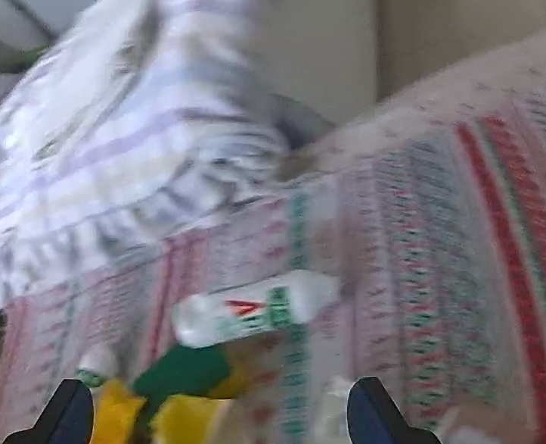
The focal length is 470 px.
Measure how much further back the spot at pixel (110, 126) is relative to the spot at pixel (508, 156). approximately 85 millimetres
Measure how much further back the spot at pixel (242, 103) is relative to the spot at pixel (374, 424). approximately 244 millimetres
Measure how much further back the spot at pixel (22, 353) is relative to the spot at pixel (410, 175). approximately 165 millimetres
How much distance separates the camera from the spot at pixel (538, 311)? approximately 241 millimetres
How far is the spot at pixel (508, 156) from the spot at pixel (22, 353)? approximately 587 millimetres
Can you measure the spot at pixel (374, 424) to the spot at pixel (538, 311)? approximately 200 millimetres
Estimate the distance that separates the spot at pixel (110, 126) and the spot at pixel (410, 175). approximately 264 millimetres
